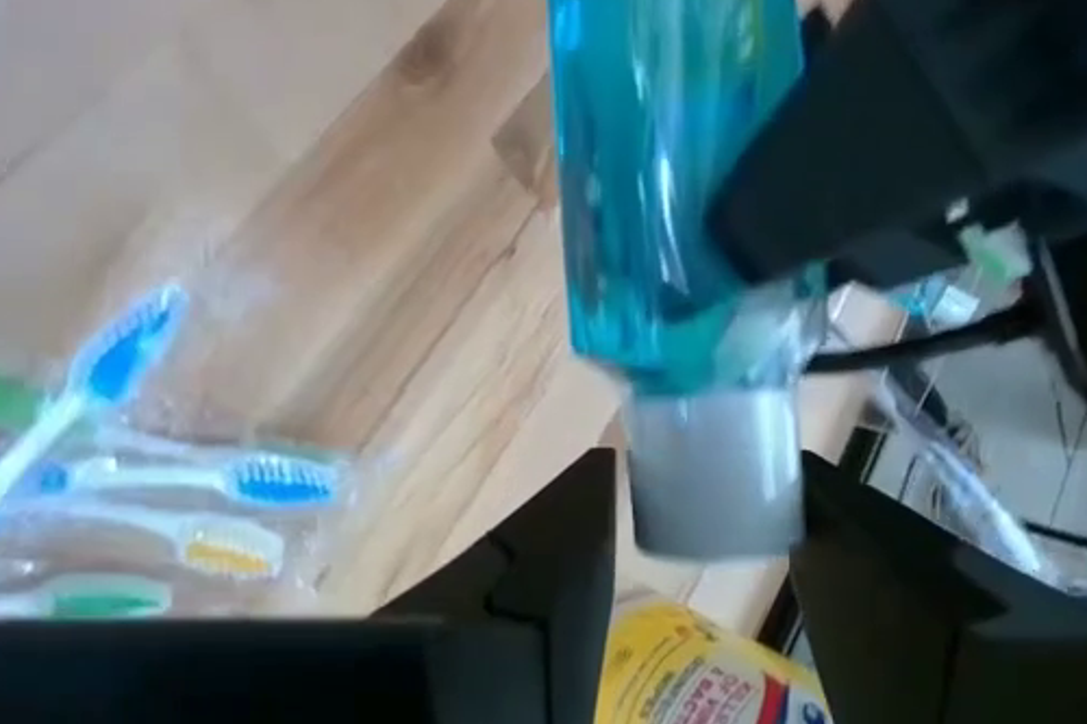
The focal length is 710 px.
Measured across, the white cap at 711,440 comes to 0.02 m.
